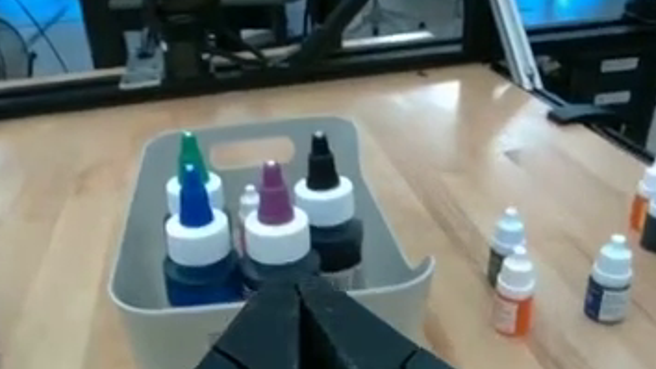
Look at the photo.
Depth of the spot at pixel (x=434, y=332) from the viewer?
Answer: 0.344 meters
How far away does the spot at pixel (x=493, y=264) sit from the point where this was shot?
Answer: 0.375 meters
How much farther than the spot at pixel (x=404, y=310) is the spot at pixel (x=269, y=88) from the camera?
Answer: 0.472 meters
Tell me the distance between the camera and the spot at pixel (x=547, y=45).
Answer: 0.783 meters
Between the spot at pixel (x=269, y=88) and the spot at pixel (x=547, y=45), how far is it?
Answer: 0.344 meters
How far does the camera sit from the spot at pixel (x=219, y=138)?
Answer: 0.402 meters
